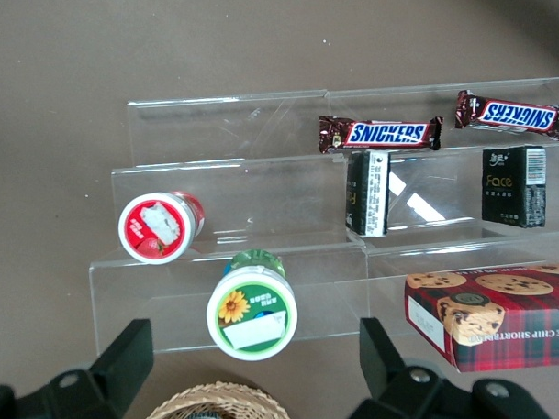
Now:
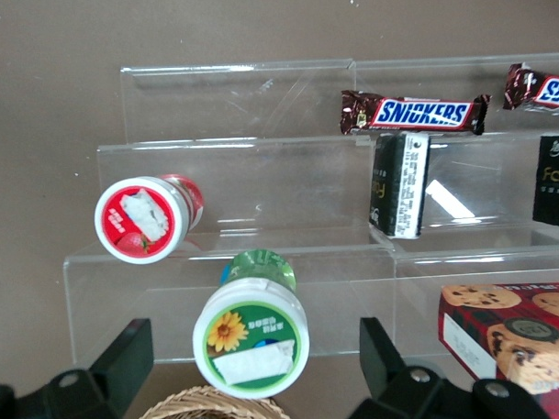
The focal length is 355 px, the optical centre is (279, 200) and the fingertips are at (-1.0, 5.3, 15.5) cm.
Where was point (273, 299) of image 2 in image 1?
[268, 280]
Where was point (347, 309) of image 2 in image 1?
[329, 298]
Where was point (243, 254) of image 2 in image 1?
[241, 253]
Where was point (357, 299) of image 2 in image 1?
[337, 289]
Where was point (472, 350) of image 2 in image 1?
[428, 321]
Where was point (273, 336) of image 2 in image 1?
[269, 308]
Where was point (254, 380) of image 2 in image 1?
[256, 345]
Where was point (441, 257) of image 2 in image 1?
[404, 250]
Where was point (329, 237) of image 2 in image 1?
[312, 239]
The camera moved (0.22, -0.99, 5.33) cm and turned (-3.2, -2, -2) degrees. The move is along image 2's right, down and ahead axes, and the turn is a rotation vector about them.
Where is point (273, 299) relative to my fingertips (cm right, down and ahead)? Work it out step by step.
In image 1: (268, 280)
Lens distortion: small
Without the rotation = (268, 280) rotated by (3.2, 2, 2) degrees = (278, 259)
Parallax in y = 259 - 299 = -40 px
Pixels from centre = 259 - 200 = 59 px
Depth = (focal length * move down - pixels from centre * move ahead) / parallax = (355 * (-0.99) - 59 * 5.33) / (-40) = (-351.45 - 314.47) / (-40) = -665.92 / (-40) = 16.6 cm
Right of the camera = (x - centre x) * depth / focal length = (273 - 279) * 16.6 / 355 = -0.3 cm
Down from the camera = (y - centre y) * depth / focal length = (299 - 200) * 16.6 / 355 = 4.6 cm
From the fingertips = (right, down, depth) - fingertips = (-0.3, 4.6, 16.6) - (-1.0, 5.3, 15.5) = (0.7, -0.7, 1.1) cm
Between the fingers? maybe
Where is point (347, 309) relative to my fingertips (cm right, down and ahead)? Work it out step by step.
In image 1: (329, 298)
Lens distortion: small
Without the rotation = (329, 298) rotated by (3.2, 2, 2) degrees = (338, 279)
Parallax in y = 279 - 309 = -30 px
Pixels from centre = 279 - 200 = 79 px
Depth = (focal length * move down - pixels from centre * move ahead) / parallax = (355 * (-0.99) - 79 * 5.33) / (-30) = (-351.45 - 421.07) / (-30) = -772.52 / (-30) = 25.8 cm
Right of the camera = (x - centre x) * depth / focal length = (347 - 279) * 25.8 / 355 = 4.9 cm
Down from the camera = (y - centre y) * depth / focal length = (309 - 200) * 25.8 / 355 = 7.9 cm
From the fingertips = (right, down, depth) - fingertips = (4.9, 7.9, 25.8) - (-1.0, 5.3, 15.5) = (5.9, 2.6, 10.3) cm
Between the fingers? no
